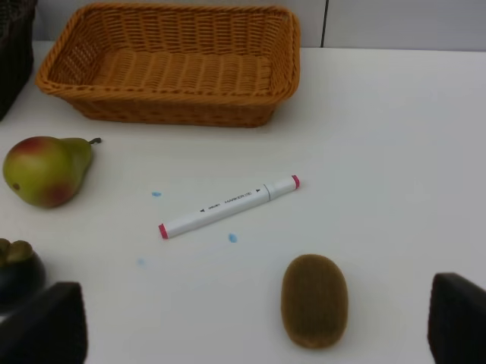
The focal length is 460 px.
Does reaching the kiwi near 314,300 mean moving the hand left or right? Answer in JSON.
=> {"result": "right"}
